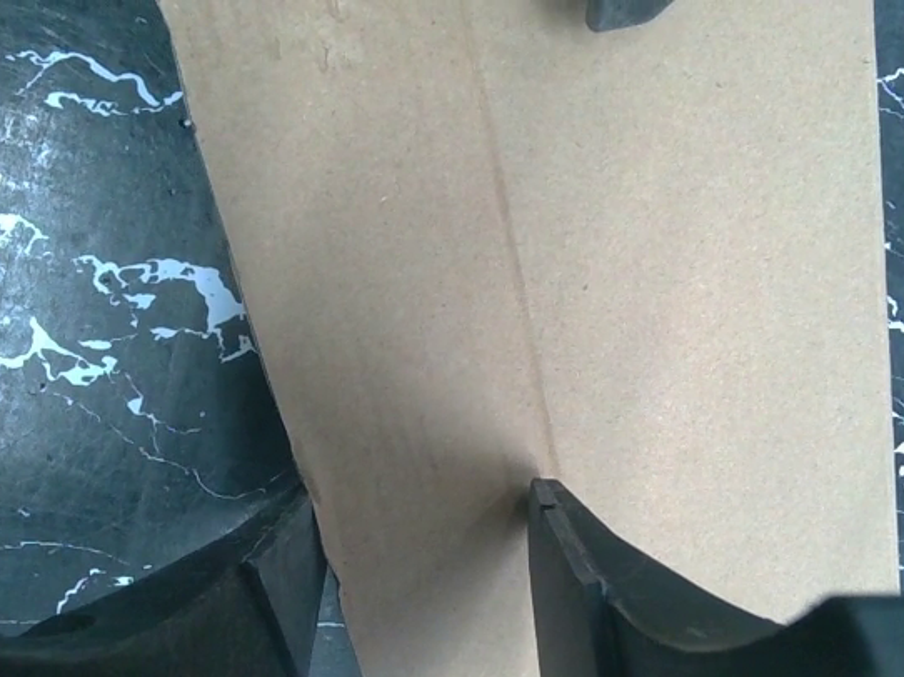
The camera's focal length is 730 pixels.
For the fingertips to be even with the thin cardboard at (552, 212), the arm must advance 3.3 cm.
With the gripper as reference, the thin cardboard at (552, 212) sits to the right.
